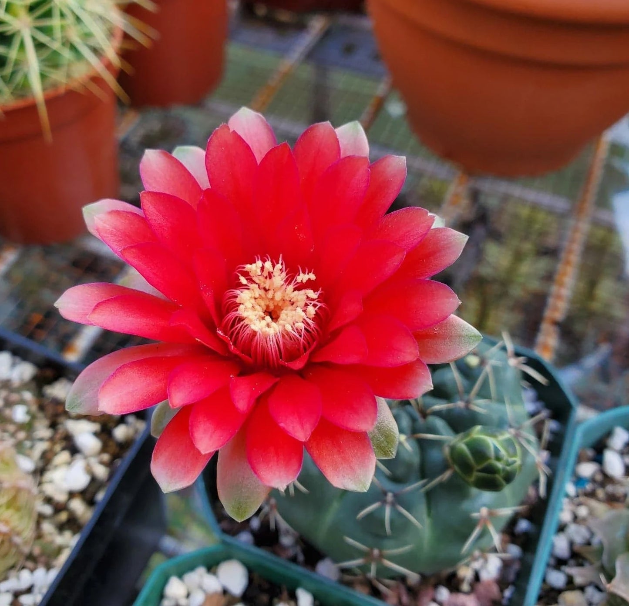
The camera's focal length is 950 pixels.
Depth of the small pebble in pot at (233, 576) from the viewer? Measure in centimeters. Answer in a sentence.
=> The depth of the small pebble in pot at (233, 576) is 15.5cm.
